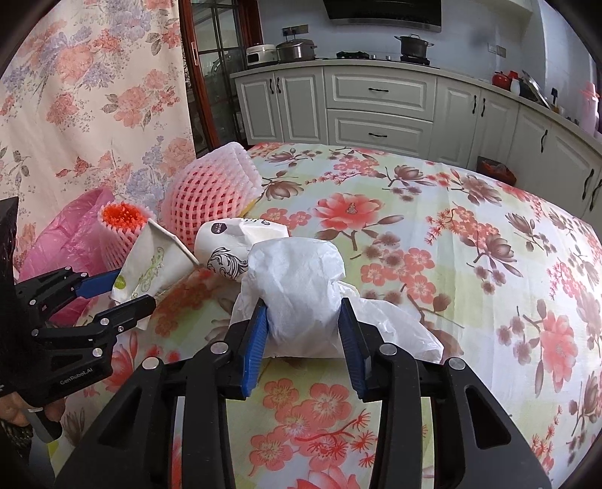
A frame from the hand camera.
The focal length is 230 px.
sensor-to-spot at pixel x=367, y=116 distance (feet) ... 4
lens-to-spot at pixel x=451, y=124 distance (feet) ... 4
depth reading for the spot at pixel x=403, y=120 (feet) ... 4
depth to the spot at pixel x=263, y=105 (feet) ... 5
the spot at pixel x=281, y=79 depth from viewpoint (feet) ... 4
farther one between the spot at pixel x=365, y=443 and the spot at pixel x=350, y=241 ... spot at pixel x=350, y=241
